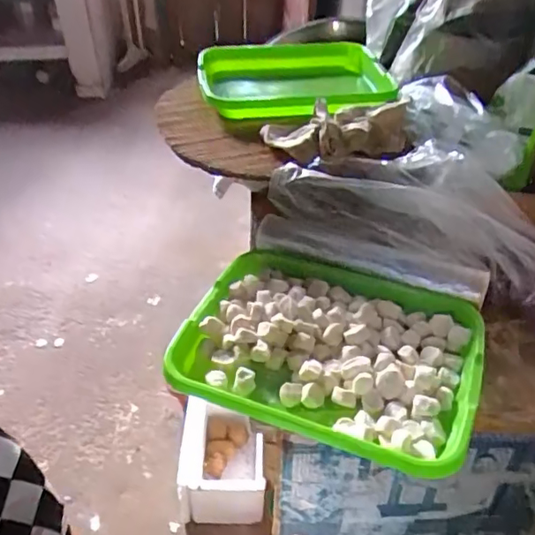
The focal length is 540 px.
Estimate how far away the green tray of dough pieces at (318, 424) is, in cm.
60.5
